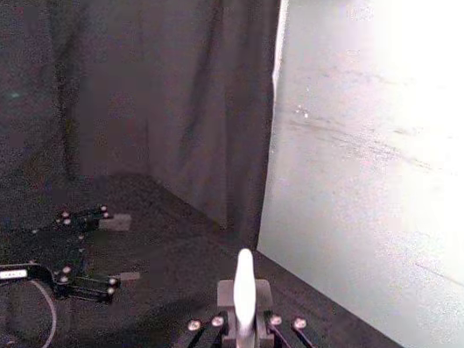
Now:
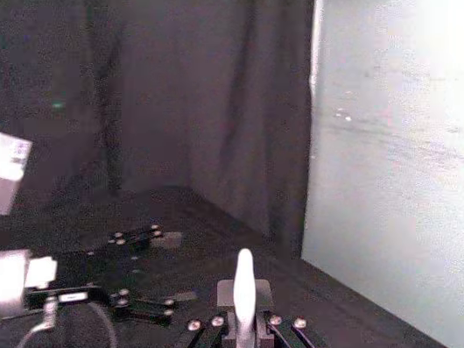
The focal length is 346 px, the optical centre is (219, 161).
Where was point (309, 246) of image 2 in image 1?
[265, 239]
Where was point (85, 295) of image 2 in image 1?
[25, 273]
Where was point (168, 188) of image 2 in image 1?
[127, 176]
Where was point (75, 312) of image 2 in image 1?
[18, 291]
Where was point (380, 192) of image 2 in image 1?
[333, 188]
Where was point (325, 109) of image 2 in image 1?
[286, 105]
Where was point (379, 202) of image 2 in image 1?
[331, 198]
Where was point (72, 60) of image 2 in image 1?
[29, 39]
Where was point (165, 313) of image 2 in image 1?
[107, 291]
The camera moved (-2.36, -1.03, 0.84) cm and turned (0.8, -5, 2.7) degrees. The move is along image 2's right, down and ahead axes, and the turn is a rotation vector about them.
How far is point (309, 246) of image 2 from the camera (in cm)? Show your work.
Match in image 1: (265, 239)
Lens distortion: small
Without the rotation = (265, 239) rotated by (-0.8, 5, -2.7) degrees = (300, 242)
Parallax in x = 300 - 309 = -9 px, too small to triangulate
Depth by eye ≈ 96.4 cm
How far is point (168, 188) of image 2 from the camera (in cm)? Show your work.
Match in image 1: (127, 176)
Lens distortion: small
Without the rotation = (127, 176) rotated by (-0.8, 5, -2.7) degrees = (160, 184)
Parallax in x = 160 - 168 = -8 px, too small to triangulate
Depth by eye ≈ 85.7 cm
